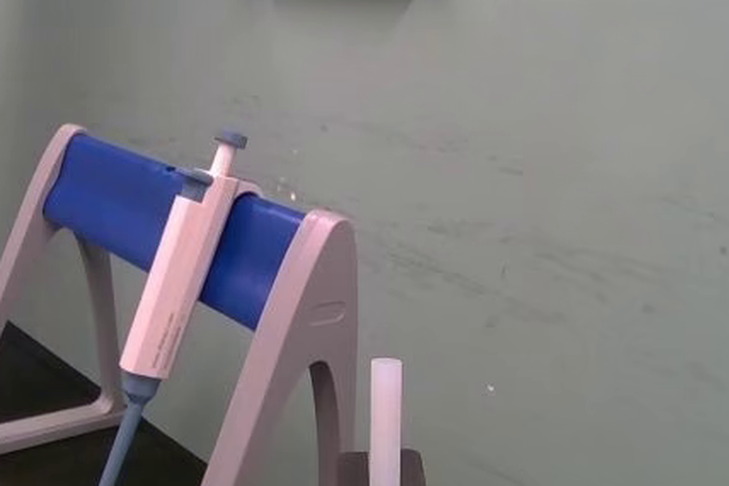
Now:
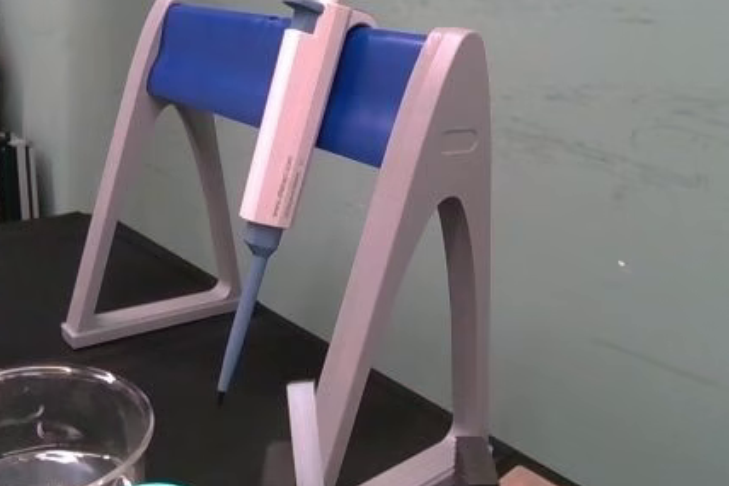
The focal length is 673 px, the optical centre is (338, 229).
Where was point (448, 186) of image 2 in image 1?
[316, 353]
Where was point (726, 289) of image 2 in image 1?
[579, 418]
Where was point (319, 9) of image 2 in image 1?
[208, 181]
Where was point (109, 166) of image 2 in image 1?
out of view
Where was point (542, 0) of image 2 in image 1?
[428, 141]
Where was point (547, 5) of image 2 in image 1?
[432, 147]
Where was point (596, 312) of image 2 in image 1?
[467, 433]
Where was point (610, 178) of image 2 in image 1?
[482, 308]
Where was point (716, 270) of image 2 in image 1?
[570, 400]
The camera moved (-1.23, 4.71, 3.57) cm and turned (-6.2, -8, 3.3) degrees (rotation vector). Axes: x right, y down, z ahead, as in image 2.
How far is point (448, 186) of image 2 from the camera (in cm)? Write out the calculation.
Same point in image 1: (316, 353)
Lens distortion: small
Without the rotation = (316, 353) rotated by (6.2, 8, -3.3) degrees = (415, 278)
Parallax in y = 278 - 186 = 92 px
Pixels from centre = 278 - 229 = 49 px
Depth = (focal length * move down - pixels from centre * move ahead) / parallax = (673 * 4.71 - 49 * 3.57) / 92 = (3169.83 - 174.93) / 92 = 2994.9 / 92 = 32.6 cm
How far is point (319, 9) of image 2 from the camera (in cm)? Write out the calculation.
Same point in image 1: (208, 181)
Lens distortion: small
Without the rotation = (208, 181) rotated by (6.2, 8, -3.3) degrees = (298, 113)
Parallax in y = 113 - 9 = 104 px
Pixels from centre = 113 - 229 = -116 px
Depth = (focal length * move down - pixels from centre * move ahead) / parallax = (673 * 4.71 - (-116) * 3.57) / 104 = (3169.83 - (-414.12)) / 104 = 3583.95 / 104 = 34.5 cm
